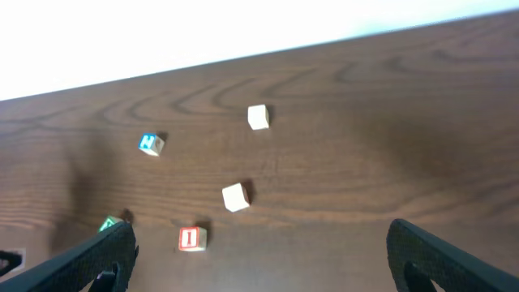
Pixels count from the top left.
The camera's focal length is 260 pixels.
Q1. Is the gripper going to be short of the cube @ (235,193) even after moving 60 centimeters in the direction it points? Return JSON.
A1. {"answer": false}

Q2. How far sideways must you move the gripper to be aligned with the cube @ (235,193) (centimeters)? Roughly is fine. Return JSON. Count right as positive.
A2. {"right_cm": -3}

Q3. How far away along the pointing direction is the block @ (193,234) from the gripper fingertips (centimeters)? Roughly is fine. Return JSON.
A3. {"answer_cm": 22}

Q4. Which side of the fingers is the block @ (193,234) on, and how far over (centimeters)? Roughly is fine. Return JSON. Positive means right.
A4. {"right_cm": -10}

